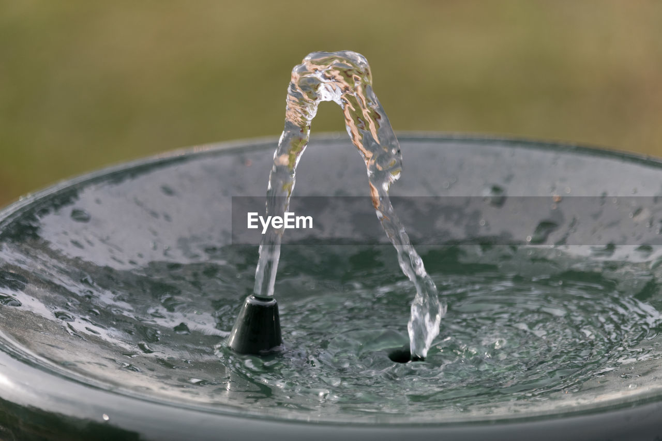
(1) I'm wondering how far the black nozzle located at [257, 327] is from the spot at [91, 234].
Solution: 5.5 inches
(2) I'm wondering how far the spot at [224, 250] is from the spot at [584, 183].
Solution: 8.5 inches
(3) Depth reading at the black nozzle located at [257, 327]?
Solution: 25.6 inches
